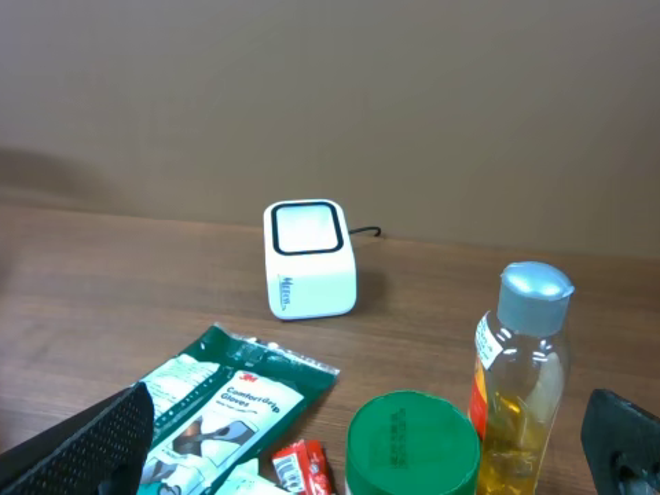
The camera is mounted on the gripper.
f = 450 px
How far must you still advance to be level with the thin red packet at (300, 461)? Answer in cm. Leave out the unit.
13.4
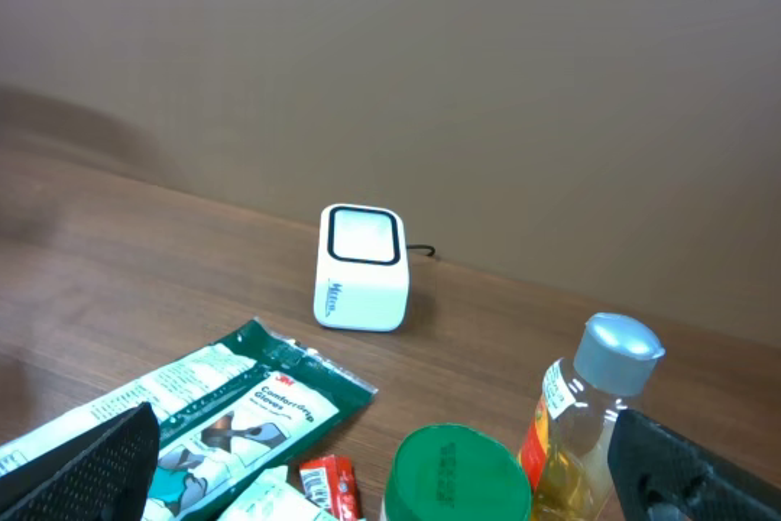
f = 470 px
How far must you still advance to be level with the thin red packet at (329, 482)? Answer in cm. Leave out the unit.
13.3
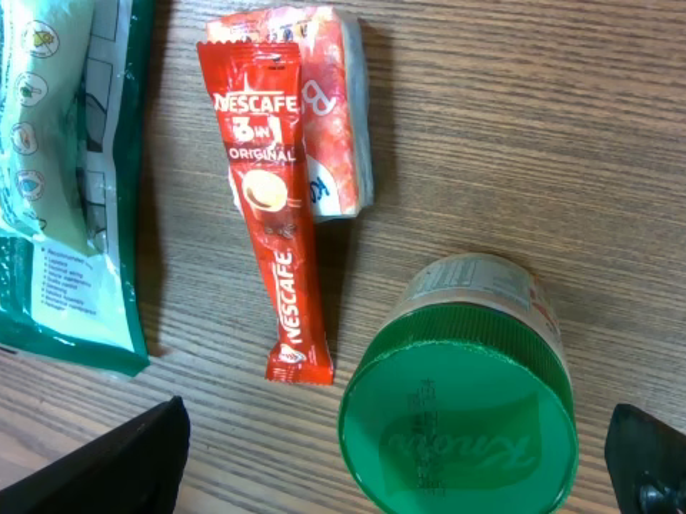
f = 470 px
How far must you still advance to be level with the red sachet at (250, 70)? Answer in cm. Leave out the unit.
9.0
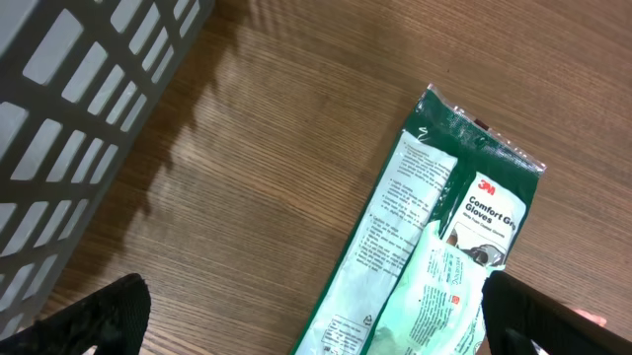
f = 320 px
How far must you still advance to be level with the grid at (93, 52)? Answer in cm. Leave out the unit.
7.3
